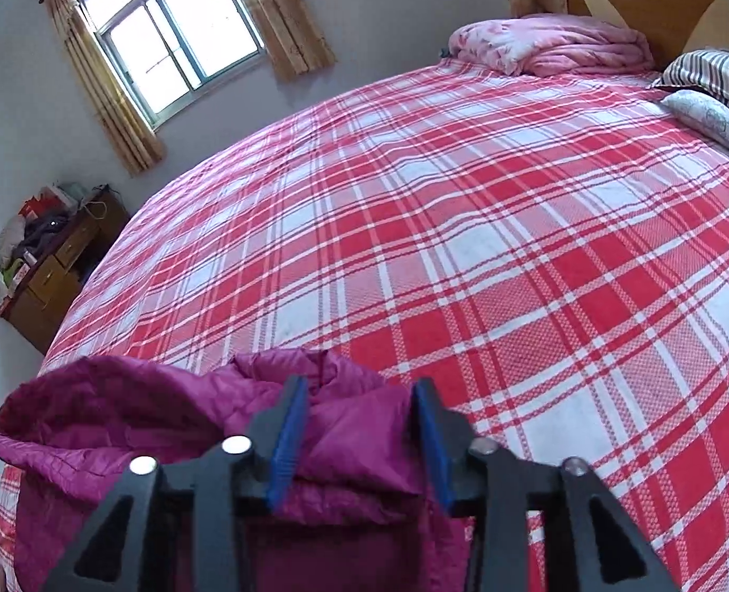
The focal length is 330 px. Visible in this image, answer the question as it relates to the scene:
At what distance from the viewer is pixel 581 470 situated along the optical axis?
61mm

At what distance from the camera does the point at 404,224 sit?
327mm

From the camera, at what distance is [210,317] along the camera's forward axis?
343 mm

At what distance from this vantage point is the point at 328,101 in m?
1.044

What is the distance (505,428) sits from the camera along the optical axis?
161mm

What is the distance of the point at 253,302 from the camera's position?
330 mm

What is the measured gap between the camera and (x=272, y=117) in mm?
1821

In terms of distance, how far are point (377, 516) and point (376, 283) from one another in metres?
0.204

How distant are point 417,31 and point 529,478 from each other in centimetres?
220.1

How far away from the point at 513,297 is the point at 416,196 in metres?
0.184

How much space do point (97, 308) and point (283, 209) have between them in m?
0.519

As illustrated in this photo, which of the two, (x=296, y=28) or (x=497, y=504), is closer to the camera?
(x=497, y=504)

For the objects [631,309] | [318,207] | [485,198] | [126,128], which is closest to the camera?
[631,309]

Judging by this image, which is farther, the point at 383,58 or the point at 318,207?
the point at 383,58

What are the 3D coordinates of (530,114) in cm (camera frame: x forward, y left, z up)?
(42.4, -27.5, 30.1)

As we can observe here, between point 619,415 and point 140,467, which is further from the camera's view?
point 619,415

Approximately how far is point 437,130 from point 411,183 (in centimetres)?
18.2

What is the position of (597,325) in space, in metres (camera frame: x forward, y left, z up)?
(0.177, -0.157, -0.019)

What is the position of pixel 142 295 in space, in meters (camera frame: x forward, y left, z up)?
(0.475, 0.392, 0.002)

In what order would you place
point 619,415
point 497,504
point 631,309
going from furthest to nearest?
point 631,309, point 619,415, point 497,504

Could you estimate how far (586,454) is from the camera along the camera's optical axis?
129mm

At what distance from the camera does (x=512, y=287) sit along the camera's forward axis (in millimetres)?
227

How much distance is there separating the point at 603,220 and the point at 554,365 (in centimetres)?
16.1
